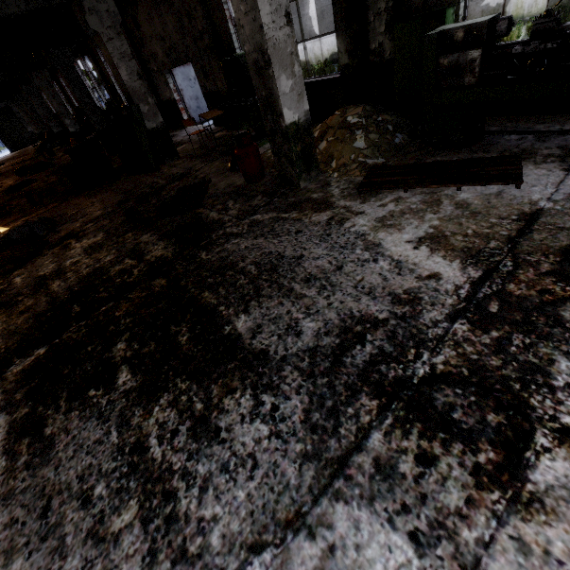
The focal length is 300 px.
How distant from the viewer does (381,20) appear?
5686 millimetres

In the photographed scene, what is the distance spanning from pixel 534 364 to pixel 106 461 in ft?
10.7

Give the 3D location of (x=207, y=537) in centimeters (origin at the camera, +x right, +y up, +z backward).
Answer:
(-47, -154, -183)

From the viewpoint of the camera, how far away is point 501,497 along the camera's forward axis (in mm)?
1637

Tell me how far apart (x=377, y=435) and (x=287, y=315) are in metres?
1.40

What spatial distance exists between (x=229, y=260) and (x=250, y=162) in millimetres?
2649

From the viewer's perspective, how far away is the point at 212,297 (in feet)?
12.0

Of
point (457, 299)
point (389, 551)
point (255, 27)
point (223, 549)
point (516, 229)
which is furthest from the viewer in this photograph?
point (255, 27)

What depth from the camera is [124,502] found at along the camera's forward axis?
2.10m

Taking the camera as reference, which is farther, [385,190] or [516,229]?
[385,190]

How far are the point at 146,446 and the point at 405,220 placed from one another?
3.64m

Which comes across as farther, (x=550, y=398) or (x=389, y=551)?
(x=550, y=398)

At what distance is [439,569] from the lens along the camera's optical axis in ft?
4.89

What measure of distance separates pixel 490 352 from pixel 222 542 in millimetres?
2208

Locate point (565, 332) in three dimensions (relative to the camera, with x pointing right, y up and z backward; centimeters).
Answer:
(204, -34, -223)

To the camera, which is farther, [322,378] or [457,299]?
[457,299]

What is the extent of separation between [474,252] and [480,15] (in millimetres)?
15031

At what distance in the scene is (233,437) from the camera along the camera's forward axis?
2260 millimetres

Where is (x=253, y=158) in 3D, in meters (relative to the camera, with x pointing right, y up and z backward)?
(-0.60, 2.45, -5.85)

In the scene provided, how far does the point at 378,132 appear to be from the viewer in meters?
5.57

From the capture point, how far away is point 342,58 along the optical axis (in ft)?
22.5

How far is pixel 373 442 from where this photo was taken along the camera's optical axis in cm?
199

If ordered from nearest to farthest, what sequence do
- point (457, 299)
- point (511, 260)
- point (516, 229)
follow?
point (457, 299), point (511, 260), point (516, 229)
